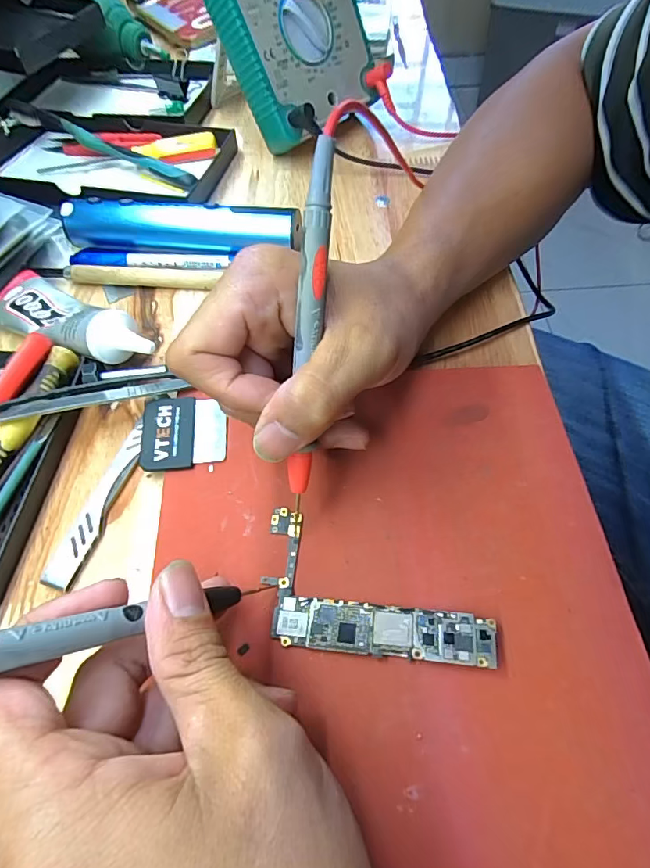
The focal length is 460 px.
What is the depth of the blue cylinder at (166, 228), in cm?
29.7
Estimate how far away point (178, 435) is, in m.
0.223
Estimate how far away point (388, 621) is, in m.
0.185
